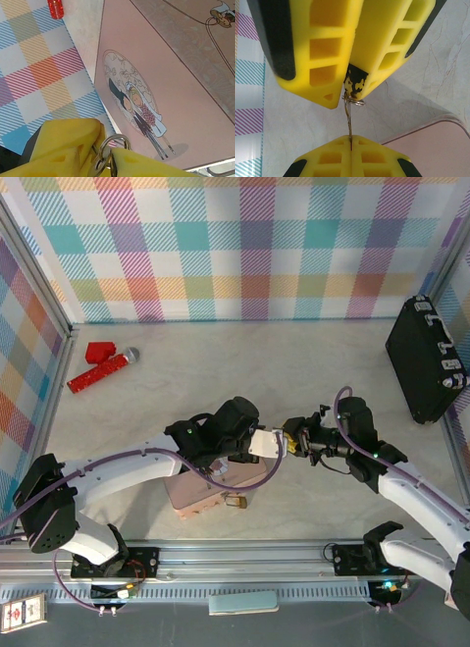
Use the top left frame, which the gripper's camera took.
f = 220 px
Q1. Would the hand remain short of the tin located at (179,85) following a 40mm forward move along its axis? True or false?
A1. true

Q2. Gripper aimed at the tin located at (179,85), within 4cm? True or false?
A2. false

